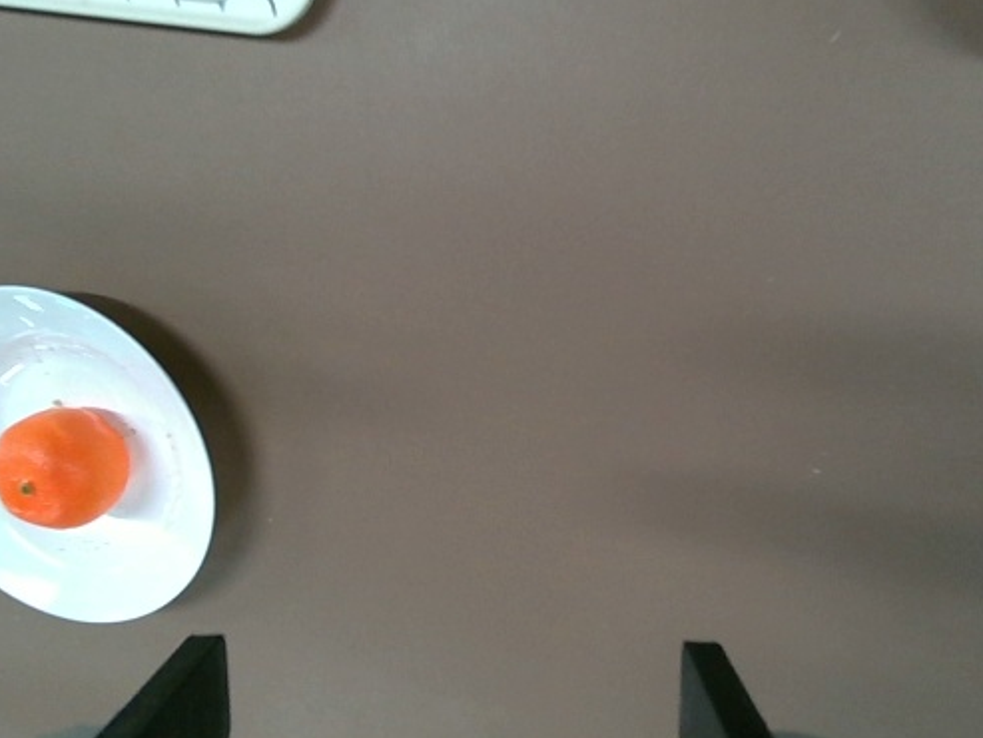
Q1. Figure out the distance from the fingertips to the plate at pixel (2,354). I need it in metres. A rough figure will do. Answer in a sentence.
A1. The distance from the fingertips to the plate at pixel (2,354) is 0.45 metres.

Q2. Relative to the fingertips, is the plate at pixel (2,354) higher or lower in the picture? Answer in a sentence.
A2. In the picture, the plate at pixel (2,354) appears higher than the fingertips.

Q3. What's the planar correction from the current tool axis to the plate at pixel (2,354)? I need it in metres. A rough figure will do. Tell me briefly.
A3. You'd move 0.31 metres to the left and 0.04 metres up.

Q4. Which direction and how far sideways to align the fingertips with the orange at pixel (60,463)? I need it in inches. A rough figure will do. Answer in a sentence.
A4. Centering the tool tip on the orange at pixel (60,463) calls for a sideways translation of 10 inches to the left.

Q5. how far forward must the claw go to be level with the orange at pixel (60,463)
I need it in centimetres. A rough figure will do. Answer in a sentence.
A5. The gripper's remaining advance to be level with the orange at pixel (60,463) is 28 centimetres.

